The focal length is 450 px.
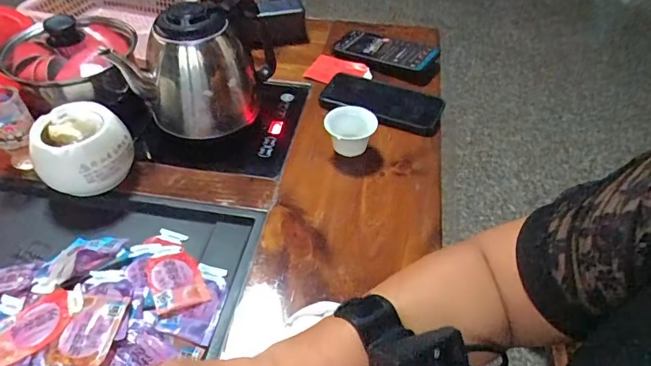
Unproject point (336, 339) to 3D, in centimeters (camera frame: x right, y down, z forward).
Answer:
(0.8, 10.7, 30.5)

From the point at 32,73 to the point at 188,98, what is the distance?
0.188 metres

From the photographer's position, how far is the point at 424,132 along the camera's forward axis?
59.4 cm

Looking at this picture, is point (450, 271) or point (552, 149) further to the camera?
point (552, 149)

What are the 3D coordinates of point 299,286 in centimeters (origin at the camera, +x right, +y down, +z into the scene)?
(-2.4, 9.7, 42.1)

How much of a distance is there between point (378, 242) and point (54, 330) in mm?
300

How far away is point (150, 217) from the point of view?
493 mm

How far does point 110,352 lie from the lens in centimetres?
36.0

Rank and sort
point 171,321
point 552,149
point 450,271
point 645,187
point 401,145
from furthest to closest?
point 552,149 > point 401,145 > point 171,321 > point 450,271 > point 645,187

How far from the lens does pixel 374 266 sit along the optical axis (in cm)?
44.3

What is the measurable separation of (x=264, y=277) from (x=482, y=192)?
1299 millimetres

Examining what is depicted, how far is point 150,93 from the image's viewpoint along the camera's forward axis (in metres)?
0.523

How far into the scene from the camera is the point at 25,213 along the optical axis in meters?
0.496

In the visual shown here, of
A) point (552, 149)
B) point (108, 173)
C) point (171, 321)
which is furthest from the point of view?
point (552, 149)

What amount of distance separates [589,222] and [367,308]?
0.160 metres

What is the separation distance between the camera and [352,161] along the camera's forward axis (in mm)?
553

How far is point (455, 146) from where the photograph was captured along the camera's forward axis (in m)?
1.787

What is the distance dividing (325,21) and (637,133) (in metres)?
1.855

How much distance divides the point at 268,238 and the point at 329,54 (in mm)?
377

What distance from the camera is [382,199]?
51.2 centimetres

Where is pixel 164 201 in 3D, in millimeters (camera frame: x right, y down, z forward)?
(-181, 21, 503)

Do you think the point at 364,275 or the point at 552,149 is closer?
the point at 364,275
